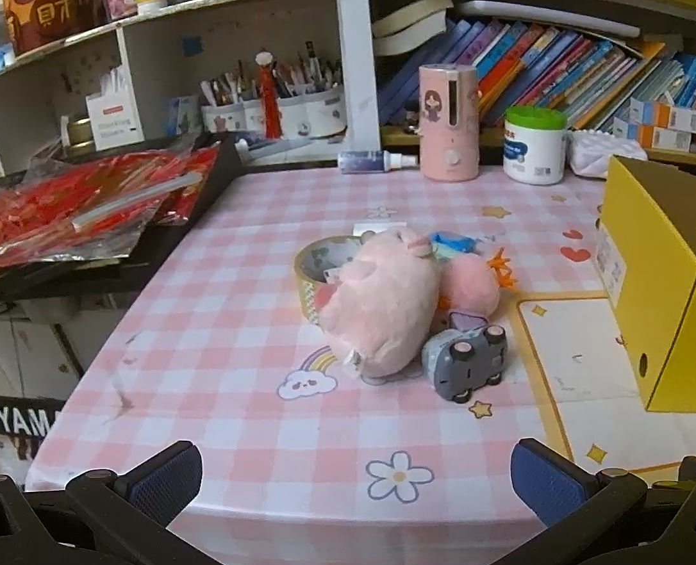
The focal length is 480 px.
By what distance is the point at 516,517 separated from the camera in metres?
0.233

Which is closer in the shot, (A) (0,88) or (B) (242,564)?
(B) (242,564)

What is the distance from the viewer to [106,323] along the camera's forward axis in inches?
41.91

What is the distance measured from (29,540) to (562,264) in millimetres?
483

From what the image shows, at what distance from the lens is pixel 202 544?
263 mm

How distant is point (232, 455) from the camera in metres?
0.289

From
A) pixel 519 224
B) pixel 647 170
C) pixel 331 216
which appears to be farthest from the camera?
pixel 331 216

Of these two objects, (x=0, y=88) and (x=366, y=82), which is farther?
(x=0, y=88)

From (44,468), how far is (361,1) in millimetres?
674

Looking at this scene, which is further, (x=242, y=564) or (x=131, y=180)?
(x=131, y=180)

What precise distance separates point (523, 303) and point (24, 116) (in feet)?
3.704

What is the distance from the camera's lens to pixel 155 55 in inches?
32.37

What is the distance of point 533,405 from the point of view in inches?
11.85

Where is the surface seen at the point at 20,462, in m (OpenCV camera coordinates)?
(-0.869, 0.448, 0.978)

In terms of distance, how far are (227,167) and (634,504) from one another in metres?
0.744

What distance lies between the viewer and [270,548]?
0.256 meters

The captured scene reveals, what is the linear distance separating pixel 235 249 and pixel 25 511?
18.86 inches

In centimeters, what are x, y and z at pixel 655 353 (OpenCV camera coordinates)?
(21.0, 4.4, 27.6)

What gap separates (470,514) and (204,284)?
345mm

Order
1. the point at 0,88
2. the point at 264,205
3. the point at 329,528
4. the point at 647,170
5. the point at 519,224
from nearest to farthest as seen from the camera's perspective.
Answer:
the point at 329,528 < the point at 647,170 < the point at 519,224 < the point at 264,205 < the point at 0,88

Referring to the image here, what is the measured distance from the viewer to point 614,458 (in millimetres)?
254

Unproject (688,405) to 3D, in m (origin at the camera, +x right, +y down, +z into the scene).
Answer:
(0.242, 0.081, 0.269)

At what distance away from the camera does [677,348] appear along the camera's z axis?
0.249 m
